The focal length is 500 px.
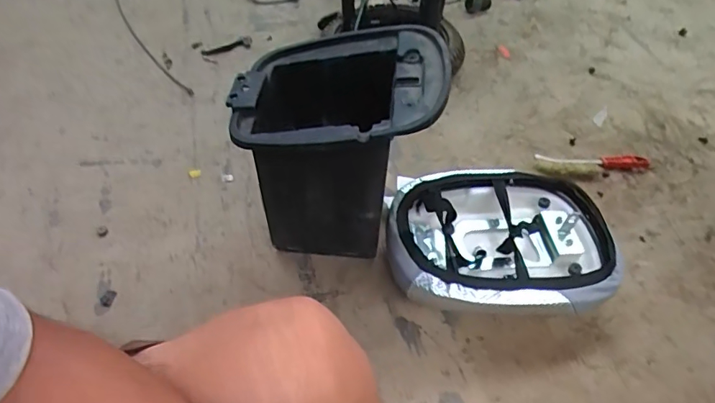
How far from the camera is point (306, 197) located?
0.755 meters

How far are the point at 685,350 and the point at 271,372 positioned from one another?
2.437ft

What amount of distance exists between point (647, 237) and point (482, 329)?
0.382 m

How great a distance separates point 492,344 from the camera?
2.563 ft

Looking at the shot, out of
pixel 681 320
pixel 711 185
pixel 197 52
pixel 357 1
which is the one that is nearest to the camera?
pixel 681 320

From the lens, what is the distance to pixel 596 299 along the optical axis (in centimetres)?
74.0

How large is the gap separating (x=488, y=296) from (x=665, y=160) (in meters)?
0.608

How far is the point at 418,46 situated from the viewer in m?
0.698

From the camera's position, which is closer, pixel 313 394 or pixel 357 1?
pixel 313 394

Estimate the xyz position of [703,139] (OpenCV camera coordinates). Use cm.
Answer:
(75.1, -13.4, 108.5)

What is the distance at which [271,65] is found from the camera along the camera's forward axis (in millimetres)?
745

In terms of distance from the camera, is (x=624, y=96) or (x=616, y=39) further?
(x=616, y=39)

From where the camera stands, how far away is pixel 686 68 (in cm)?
124.4

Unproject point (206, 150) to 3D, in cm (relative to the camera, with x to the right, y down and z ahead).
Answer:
(-30.9, -10.3, 101.9)

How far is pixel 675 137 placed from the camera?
1090 mm

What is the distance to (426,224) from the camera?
0.833 meters

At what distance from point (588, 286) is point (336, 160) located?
42.2 cm

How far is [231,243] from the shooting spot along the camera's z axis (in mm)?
892

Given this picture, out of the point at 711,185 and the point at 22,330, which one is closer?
the point at 22,330

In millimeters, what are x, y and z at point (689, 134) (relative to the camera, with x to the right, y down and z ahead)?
(729, -148, 1096)

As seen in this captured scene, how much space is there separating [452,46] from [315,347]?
98.3cm

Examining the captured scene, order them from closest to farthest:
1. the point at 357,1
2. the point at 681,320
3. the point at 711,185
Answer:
the point at 681,320 → the point at 711,185 → the point at 357,1

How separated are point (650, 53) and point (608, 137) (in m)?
0.404
